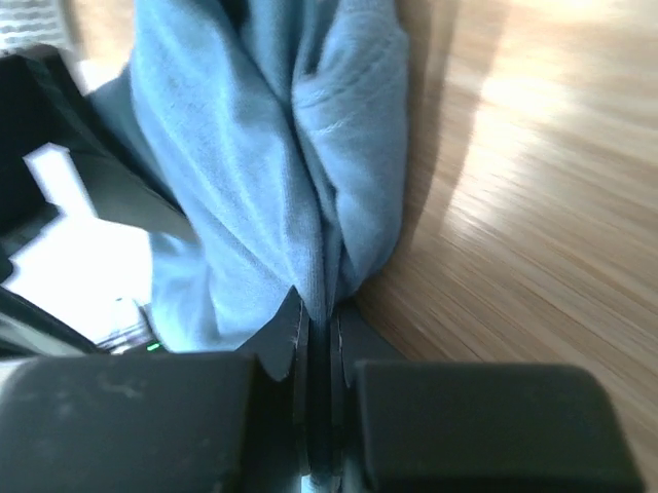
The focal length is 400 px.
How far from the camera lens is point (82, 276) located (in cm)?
86.0

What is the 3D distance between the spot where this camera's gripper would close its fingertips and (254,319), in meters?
0.030

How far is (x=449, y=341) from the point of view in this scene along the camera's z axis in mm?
112

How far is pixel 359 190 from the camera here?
101mm

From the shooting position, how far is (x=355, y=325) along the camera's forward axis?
0.335ft

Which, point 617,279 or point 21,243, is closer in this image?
point 617,279

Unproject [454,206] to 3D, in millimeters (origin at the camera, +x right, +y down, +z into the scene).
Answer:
(30, -9, 96)

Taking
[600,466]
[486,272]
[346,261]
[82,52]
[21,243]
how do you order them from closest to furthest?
[600,466] → [486,272] → [346,261] → [21,243] → [82,52]

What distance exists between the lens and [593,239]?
0.072 m

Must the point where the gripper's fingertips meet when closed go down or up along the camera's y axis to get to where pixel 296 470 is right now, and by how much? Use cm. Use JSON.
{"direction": "down", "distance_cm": 3.0}

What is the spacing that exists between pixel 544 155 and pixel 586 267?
0.074 ft

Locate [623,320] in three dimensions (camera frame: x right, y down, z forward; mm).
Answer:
(53, 14, 72)

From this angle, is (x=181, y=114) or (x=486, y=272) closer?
(x=486, y=272)

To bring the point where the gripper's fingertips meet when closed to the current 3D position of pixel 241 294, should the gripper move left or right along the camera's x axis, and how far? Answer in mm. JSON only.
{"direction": "left", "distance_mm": 32}

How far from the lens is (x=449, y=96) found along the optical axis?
8.7cm

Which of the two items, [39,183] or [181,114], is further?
[39,183]

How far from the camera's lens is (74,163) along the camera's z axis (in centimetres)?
22.6

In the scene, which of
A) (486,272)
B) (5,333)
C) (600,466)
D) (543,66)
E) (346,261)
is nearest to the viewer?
(600,466)

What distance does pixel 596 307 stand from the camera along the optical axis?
0.076 meters

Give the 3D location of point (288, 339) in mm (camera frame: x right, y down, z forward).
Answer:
(-10, 21, 92)

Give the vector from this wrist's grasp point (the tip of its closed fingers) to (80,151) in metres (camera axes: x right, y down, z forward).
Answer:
(-0.133, -0.070, 0.068)

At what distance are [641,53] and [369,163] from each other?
0.055 metres

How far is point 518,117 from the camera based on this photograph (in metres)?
0.076

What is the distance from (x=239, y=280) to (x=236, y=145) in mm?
58

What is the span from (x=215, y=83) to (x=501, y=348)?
0.337ft

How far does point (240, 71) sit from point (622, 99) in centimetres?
8.6
